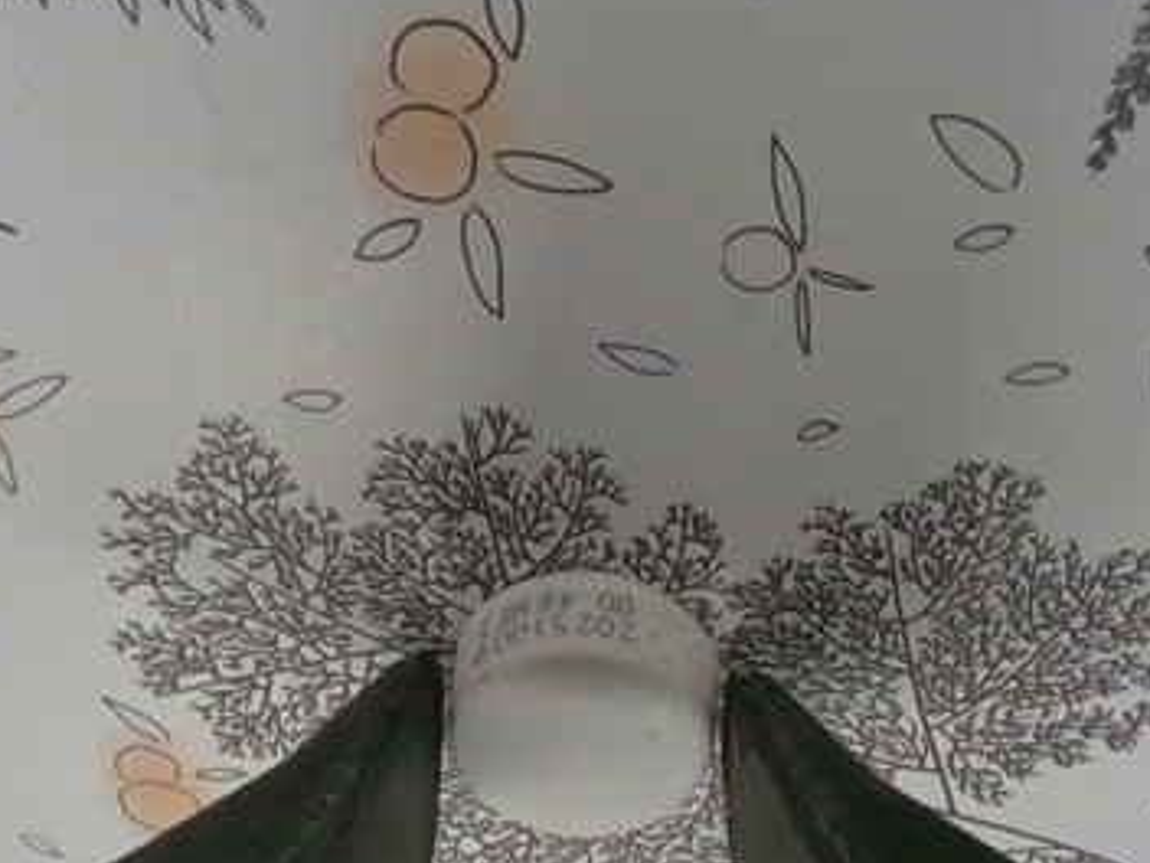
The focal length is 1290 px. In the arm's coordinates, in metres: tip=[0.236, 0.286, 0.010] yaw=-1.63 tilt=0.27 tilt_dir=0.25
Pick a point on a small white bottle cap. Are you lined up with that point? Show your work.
Small white bottle cap: pixel (583, 671)
Spot straight below the gripper: (579, 693)
Error right in the picture: about 0.001 m
Error up in the picture: about 0.012 m
Picture right, in the arm's axes = (cos(yaw), sin(yaw)) = (cos(-1.63), sin(-1.63)) = (-0.059, -0.998)
Picture up, in the arm's axes = (-sin(yaw), cos(yaw)) = (0.998, -0.059)
Move = error right * picture right + error up * picture up = 0.001 * (-0.059, -0.998) + 0.012 * (0.998, -0.059) = (0.012, -0.002) m
Target = tip + move = (0.236, 0.286) + (0.012, -0.002) = (0.248, 0.284) m
Distance to move = sqrt(0.012^2 + (-0.002)^2) = 0.012 m
Lined up (within 0.02 m)? 0.012 < 0.02, so yes
